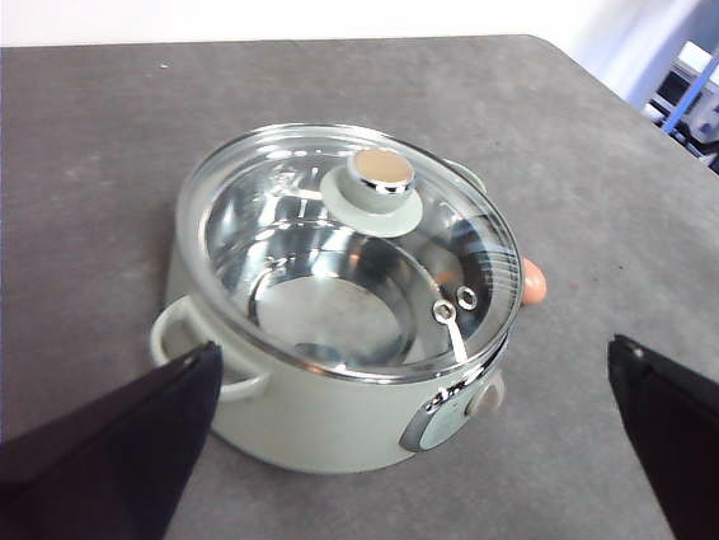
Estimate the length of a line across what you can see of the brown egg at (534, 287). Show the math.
Real span ≈ 4.0 cm
Endpoints: (534, 263), (534, 303)
Apparent span = 303 − 263 = 40 px
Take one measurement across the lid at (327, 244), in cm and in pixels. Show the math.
Real span ≈ 23.3 cm
Endpoints: (186, 184), (511, 322)
Apparent span = √((511 − 186)² + (322 − 184)²) = 353 px
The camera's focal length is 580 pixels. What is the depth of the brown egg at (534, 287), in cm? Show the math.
Depth = focal length × real span ÷ apparent span = 580 × 4.0 ÷ 40 = 58.0 cm
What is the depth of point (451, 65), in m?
0.95
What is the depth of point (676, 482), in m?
0.11
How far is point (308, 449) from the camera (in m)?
0.36
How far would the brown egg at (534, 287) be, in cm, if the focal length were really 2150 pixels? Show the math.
Depth = focal length × real span ÷ apparent span = 2150 × 4.0 ÷ 40 = 215.0 cm
